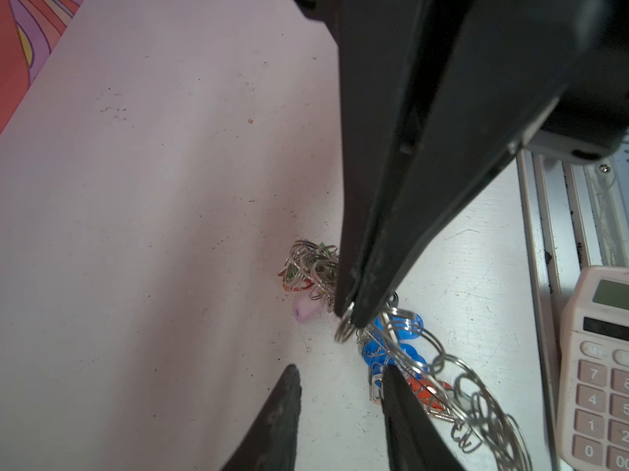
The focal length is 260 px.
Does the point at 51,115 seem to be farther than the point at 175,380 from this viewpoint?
Yes

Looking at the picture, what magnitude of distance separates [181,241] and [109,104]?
25.6 cm

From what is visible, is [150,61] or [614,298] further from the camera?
[150,61]

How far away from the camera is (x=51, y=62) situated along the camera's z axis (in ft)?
1.57

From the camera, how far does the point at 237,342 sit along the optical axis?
26.8 centimetres

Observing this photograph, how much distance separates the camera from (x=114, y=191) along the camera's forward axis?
1.184ft

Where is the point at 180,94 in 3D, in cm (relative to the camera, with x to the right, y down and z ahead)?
(-18.9, -19.0, 39.7)

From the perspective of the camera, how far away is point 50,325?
1.036 ft

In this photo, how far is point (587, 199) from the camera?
0.24 metres

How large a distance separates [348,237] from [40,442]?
378 mm

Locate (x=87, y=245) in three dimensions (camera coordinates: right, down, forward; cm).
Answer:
(-26.5, 1.0, 34.1)

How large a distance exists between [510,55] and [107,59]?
0.60 meters

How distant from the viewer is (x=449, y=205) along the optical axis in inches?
2.10

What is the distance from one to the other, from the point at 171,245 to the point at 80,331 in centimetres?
11.9

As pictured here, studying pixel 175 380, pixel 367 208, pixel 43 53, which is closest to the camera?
pixel 367 208

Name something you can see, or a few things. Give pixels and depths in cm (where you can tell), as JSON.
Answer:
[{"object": "small split ring", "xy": [345, 330]}, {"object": "keyring", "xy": [492, 420]}, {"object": "pale pink tag", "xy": [306, 312], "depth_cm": 26.3}]

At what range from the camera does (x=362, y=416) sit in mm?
226

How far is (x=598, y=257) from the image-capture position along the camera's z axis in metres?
0.22
